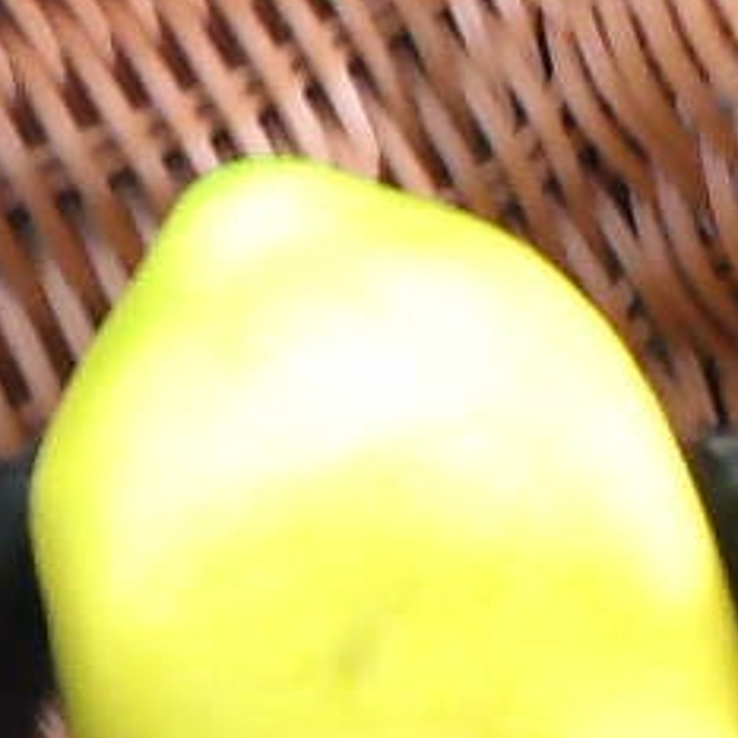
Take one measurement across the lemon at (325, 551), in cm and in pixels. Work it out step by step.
Actual size ~ 4.8 cm
Opposite edges: (36, 551), (714, 551)
Size in pixels = 714 - 36 = 678 px
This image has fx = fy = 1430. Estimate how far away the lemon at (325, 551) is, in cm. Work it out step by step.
Distance from the camera = focal length * actual size / size in pixels = 1430 * 4.8 / 678 = 10.1 cm
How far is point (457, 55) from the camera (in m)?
0.158
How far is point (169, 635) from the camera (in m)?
0.094
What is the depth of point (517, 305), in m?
0.103
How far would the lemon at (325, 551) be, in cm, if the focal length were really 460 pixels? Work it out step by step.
Distance from the camera = focal length * actual size / size in pixels = 460 * 4.8 / 678 = 3.3 cm
